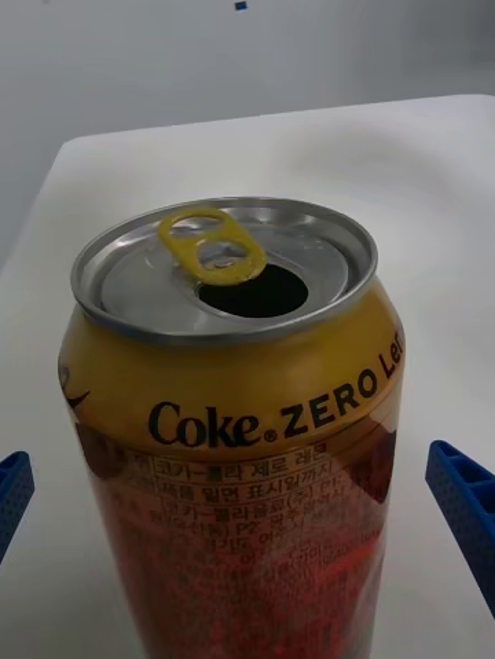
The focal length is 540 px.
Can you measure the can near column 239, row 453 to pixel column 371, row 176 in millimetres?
~492 millimeters.
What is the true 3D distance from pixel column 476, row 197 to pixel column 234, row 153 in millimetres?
~278 millimeters.
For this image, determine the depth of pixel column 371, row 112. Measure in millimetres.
~749 millimeters.
